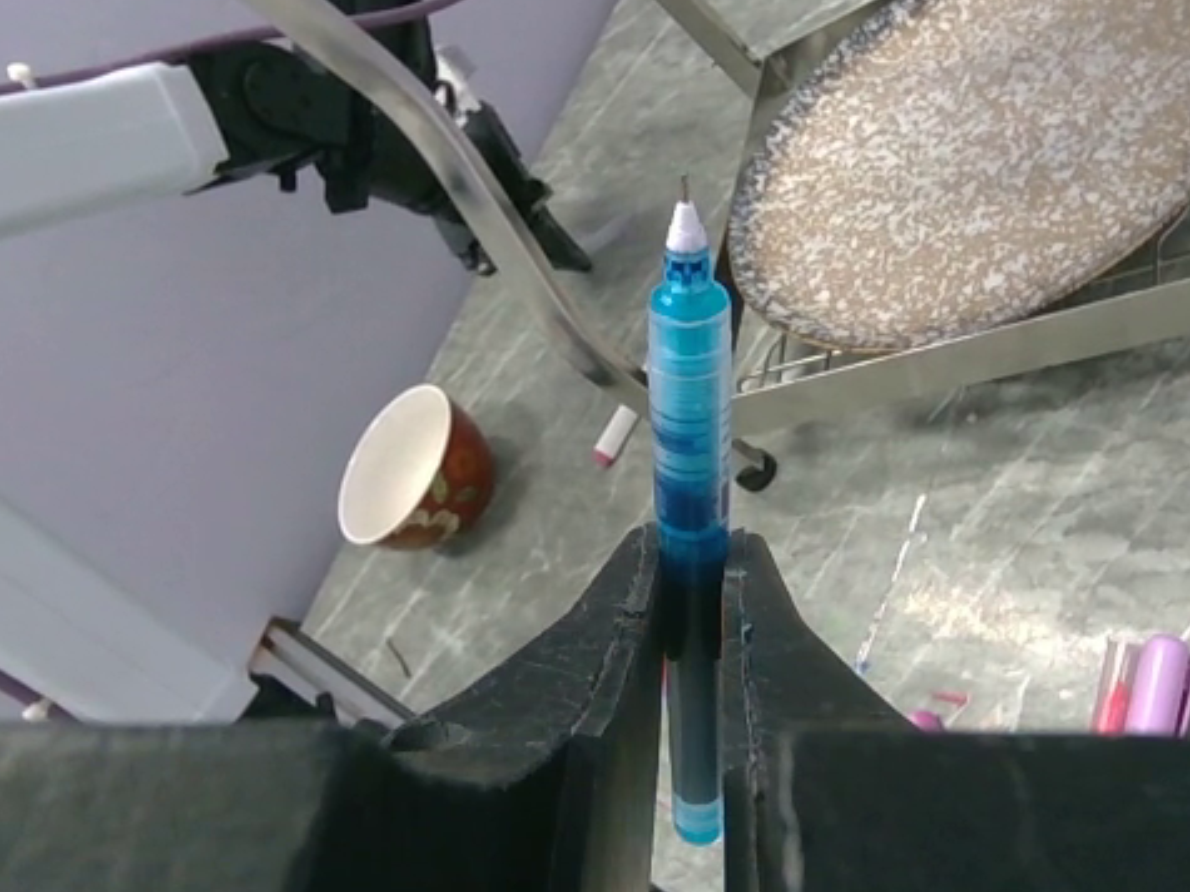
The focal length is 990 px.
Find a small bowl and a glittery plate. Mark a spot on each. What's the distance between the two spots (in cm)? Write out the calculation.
Small bowl: at (419, 477), depth ≈ 66.9 cm
Glittery plate: at (993, 141), depth ≈ 46.8 cm
Offset across the image ≈ 37.6 cm
Depth offset = 66.9 − 46.8 = 20.1 cm
Distance = √(offset across the image² + depth offset²) = √(37.6² + 20.1²) = 42.6 cm
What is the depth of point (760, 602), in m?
0.112
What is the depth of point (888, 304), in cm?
45.1
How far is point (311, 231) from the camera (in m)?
0.772
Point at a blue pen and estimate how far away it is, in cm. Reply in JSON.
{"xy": [692, 342], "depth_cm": 11.1}
